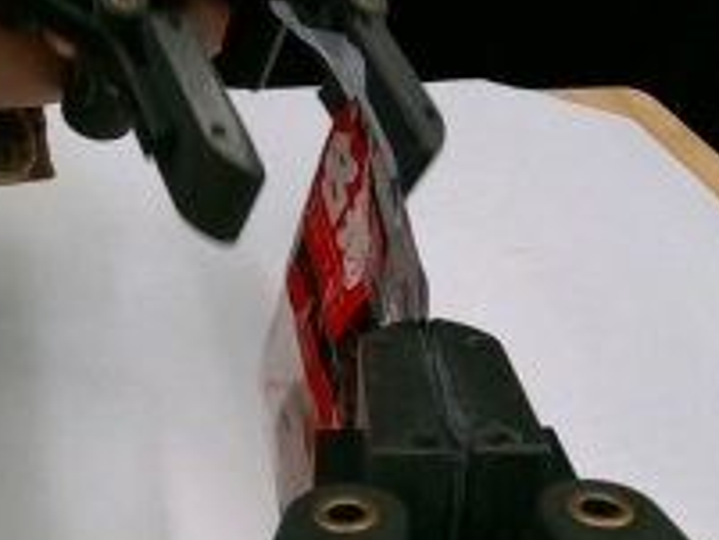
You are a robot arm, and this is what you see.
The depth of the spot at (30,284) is 0.394 m.
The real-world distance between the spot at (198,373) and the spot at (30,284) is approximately 0.104 m.
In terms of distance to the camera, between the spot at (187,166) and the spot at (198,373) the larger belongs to the spot at (198,373).
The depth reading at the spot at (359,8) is 0.194 m.
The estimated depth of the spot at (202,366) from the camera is 0.371 m.
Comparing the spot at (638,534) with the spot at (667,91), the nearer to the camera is the spot at (638,534).
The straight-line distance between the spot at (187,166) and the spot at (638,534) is 0.126 m.
